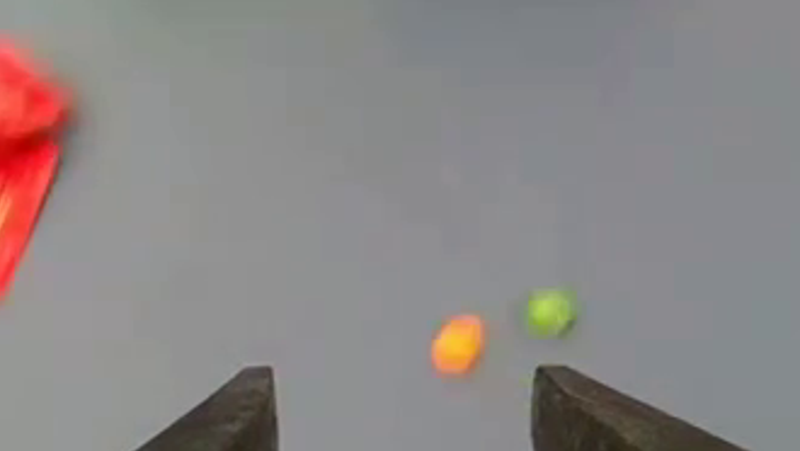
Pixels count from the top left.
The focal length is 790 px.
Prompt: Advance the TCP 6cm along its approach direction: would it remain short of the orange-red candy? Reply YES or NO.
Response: YES.

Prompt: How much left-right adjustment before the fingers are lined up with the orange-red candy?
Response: 3.2cm to the right.

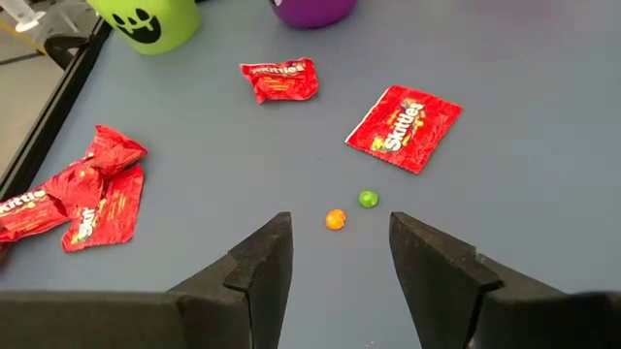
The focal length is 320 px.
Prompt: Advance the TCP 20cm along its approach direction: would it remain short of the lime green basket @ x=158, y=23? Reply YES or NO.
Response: YES.

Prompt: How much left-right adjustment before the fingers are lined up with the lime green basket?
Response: 21.6cm to the left.

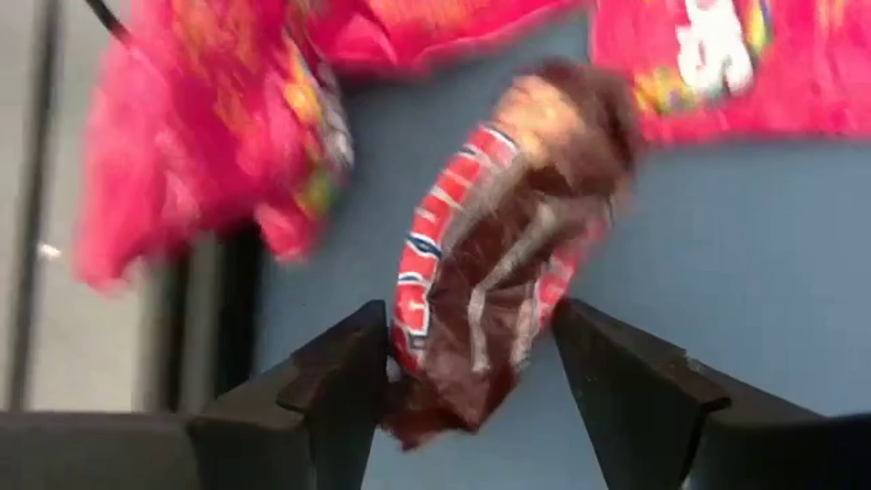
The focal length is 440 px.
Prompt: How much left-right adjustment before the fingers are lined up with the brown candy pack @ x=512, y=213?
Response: 0.4cm to the right.

